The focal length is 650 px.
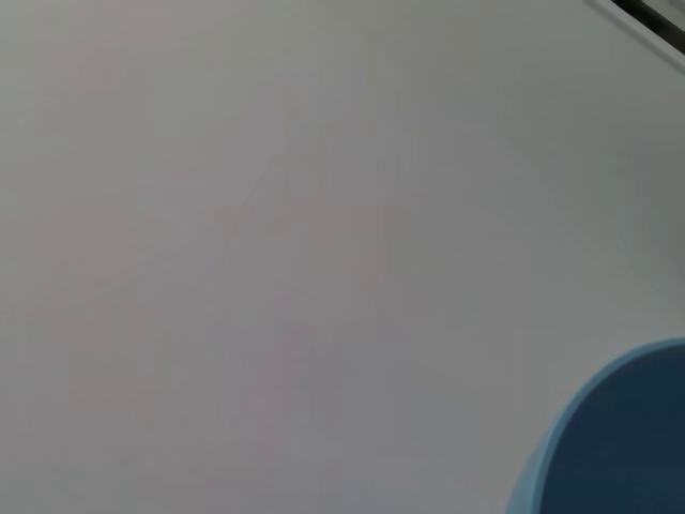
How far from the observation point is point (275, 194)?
513 millimetres

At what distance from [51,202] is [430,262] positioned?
0.288 metres

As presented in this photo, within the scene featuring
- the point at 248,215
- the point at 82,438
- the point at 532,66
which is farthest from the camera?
the point at 532,66

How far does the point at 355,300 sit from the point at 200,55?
26.6 cm

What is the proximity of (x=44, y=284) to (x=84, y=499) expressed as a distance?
131 mm

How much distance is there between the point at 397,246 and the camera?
53.3 cm

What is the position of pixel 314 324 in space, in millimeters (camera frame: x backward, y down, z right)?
(-452, 45, -15)

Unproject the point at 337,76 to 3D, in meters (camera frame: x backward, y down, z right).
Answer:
(-0.645, -0.181, 0.002)

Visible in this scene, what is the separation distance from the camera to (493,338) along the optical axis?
1.692 feet

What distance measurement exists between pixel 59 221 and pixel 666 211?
654 millimetres

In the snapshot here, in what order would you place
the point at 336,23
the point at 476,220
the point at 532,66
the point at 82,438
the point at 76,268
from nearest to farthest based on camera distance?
the point at 82,438
the point at 76,268
the point at 476,220
the point at 336,23
the point at 532,66

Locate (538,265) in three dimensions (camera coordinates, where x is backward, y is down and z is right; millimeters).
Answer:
(-595, 5, 185)

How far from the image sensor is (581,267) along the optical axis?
0.622 metres

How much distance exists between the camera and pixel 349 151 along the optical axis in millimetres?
584

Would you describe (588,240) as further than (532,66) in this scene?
No

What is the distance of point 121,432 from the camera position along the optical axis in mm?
358

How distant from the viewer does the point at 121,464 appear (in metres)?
0.348

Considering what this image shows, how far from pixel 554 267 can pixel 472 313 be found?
0.421 ft

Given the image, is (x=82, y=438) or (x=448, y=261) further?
(x=448, y=261)

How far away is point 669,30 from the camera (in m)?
1.173

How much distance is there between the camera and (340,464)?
39.7 centimetres

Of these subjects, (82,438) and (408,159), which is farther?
(408,159)

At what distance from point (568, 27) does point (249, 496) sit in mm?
837
